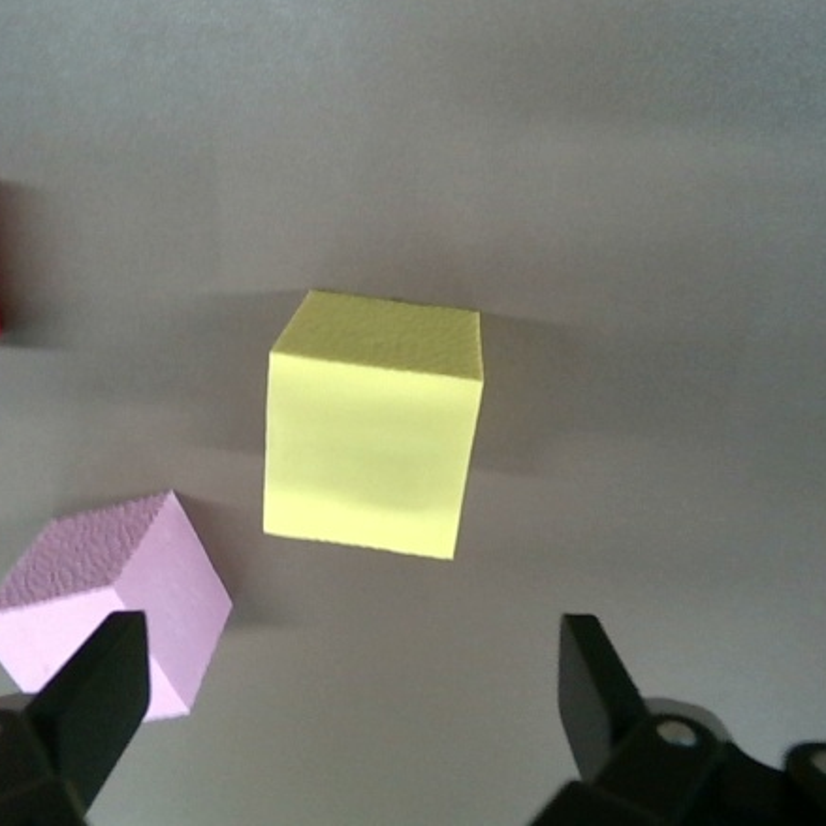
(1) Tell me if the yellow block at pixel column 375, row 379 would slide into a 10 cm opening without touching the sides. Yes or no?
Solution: yes
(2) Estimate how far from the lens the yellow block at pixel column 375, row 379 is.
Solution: approx. 8.1 in
